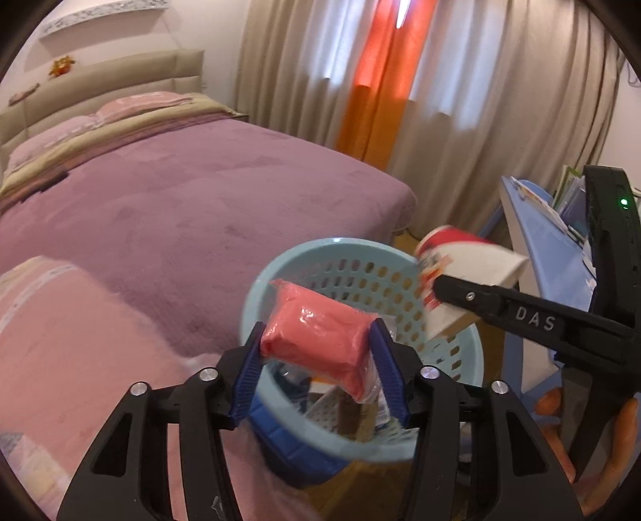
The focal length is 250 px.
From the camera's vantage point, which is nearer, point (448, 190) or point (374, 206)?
point (374, 206)

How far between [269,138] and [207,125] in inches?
20.76

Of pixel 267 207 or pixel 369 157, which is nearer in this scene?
pixel 267 207

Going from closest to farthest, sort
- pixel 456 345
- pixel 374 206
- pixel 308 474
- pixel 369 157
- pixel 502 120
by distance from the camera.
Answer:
1. pixel 456 345
2. pixel 308 474
3. pixel 374 206
4. pixel 502 120
5. pixel 369 157

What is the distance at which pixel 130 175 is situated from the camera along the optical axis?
0.692 metres

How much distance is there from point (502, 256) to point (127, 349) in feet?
0.919

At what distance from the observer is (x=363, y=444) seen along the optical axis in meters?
0.143

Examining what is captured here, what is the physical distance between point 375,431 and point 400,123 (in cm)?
170.0

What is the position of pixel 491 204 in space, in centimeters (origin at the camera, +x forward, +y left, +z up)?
(131.0, -112.7, 39.9)

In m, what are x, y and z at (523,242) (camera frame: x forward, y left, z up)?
(0.535, -0.589, 0.066)

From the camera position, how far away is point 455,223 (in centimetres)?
154.1

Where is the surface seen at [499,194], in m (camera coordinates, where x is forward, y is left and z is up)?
(1.079, -1.006, 0.401)

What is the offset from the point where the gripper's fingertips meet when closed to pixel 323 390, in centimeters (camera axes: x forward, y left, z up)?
(19.0, -0.5, -14.3)

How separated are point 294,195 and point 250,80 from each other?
1.994 metres

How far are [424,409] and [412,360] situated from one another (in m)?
0.024

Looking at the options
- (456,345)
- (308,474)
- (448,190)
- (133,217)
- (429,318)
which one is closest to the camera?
(429,318)

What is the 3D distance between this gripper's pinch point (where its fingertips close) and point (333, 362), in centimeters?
3.1

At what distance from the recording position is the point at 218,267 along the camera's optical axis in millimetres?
467

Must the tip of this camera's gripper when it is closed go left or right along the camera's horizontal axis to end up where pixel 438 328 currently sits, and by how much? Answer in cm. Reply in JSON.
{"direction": "right", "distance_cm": 8.5}

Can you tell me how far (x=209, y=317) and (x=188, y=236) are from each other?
0.782 ft

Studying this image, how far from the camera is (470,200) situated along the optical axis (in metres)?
1.396

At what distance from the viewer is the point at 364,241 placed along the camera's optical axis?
325 millimetres

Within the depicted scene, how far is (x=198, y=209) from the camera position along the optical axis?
598mm

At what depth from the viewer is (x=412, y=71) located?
1.156 m

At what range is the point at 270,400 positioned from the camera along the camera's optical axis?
15.7cm

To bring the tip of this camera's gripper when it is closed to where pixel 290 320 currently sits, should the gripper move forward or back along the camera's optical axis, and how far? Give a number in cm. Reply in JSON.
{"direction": "back", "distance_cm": 2.3}

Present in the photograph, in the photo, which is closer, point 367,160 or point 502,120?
point 502,120
